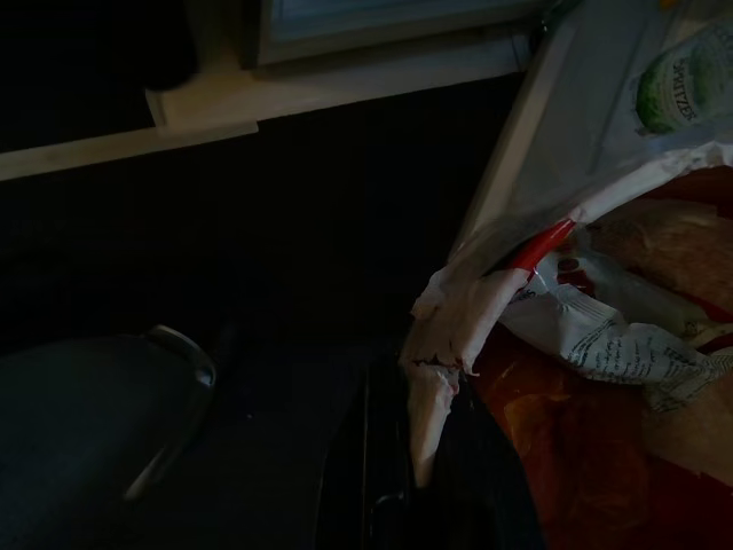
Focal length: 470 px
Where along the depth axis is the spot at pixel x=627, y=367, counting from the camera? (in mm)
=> The depth is 131 millimeters.
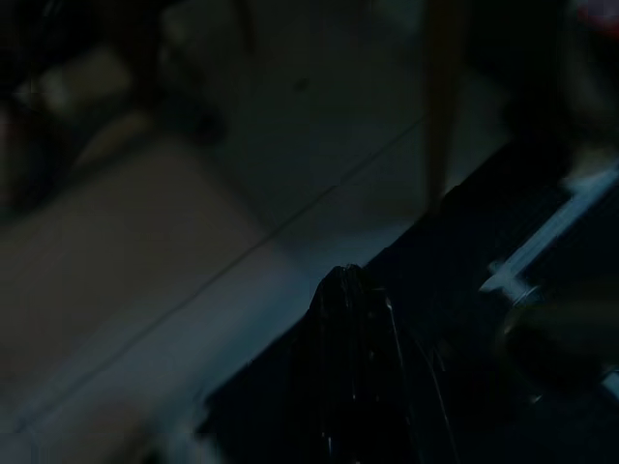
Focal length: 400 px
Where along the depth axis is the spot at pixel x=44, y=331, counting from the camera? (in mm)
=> The depth is 871 millimeters.
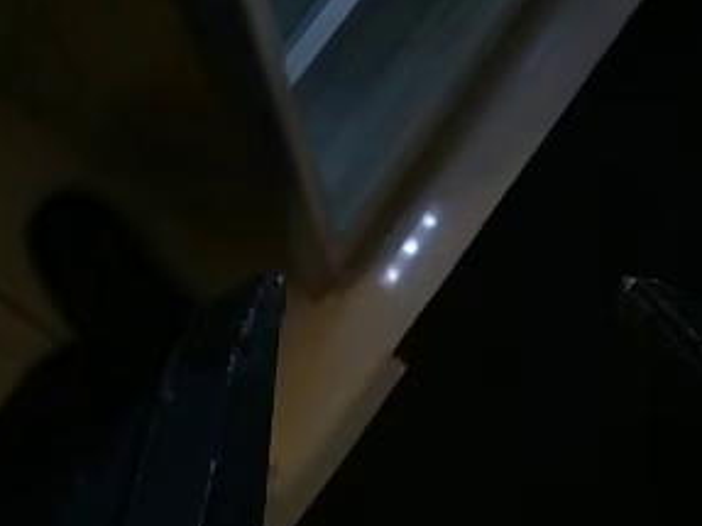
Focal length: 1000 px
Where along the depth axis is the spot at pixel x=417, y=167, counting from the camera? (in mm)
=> The depth is 833 millimeters.
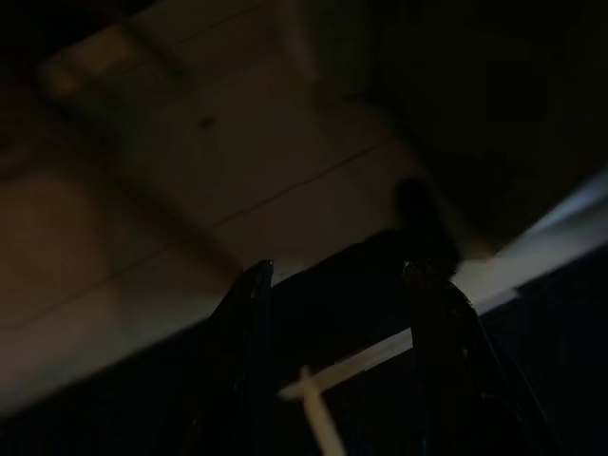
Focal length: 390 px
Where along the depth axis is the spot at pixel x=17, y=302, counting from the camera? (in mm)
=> The depth is 929 millimeters.
